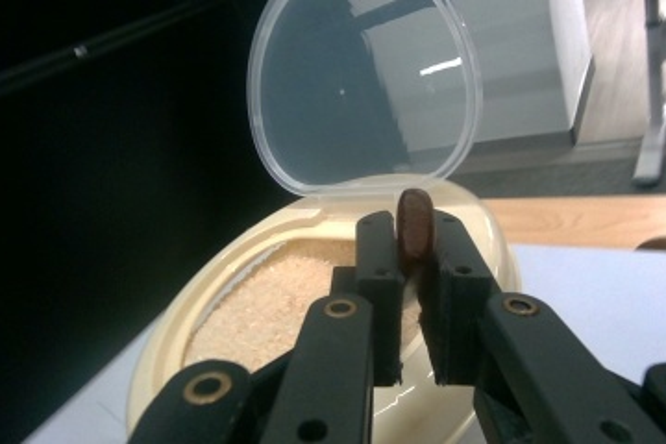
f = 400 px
which is deeper the container at [209, 298] or the spoon at [415, 224]
a) the spoon
b) the container
-> b) the container
Measure longest side of the spoon at [415, 224]. Report lengths in centimetres. Roughly is fine.
-> 2 centimeters
Estimate how far the container at [209, 298] lies from the spoon at [415, 224] in the physical scene.
a) 19 centimeters
b) 12 centimeters
-> a) 19 centimeters
